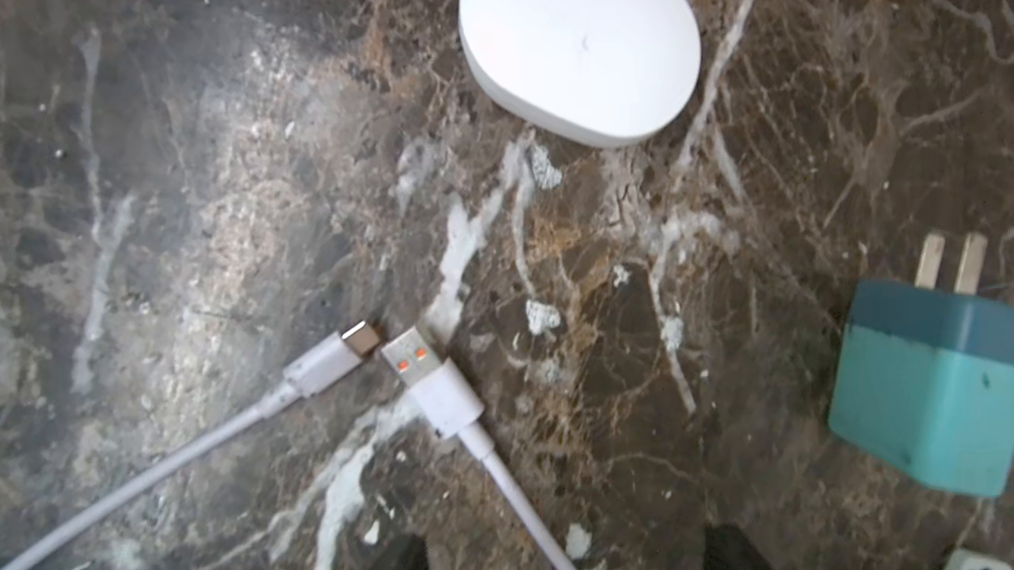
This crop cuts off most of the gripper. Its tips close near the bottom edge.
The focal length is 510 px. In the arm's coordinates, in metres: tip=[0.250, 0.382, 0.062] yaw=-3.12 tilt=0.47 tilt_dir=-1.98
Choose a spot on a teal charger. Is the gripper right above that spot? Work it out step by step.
Teal charger: at (939, 353)
Spot straight below the gripper: (530, 445)
Gap right in the picture ≈ 0.098 m
Gap up in the picture ≈ 0.029 m
Picture right, in the arm's axes = (cos(yaw), sin(yaw)) = (cos(-3.12), sin(-3.12)) = (-1.000, -0.022)
Picture up, in the arm's axes = (-sin(yaw), cos(yaw)) = (0.022, -1.000)
Move = gap right × picture right + gap up × picture up = 0.098 × (-1.000, -0.022) + 0.029 × (0.022, -1.000) = (-0.097, -0.031) m
Goal = tip + move = (0.250, 0.382) + (-0.097, -0.031) = (0.153, 0.351) m
Length of the move = √((-0.097)² + (-0.031)²) = 0.102 m
Lined up (within 0.02 m)? 0.102 ≥ 0.02, so no
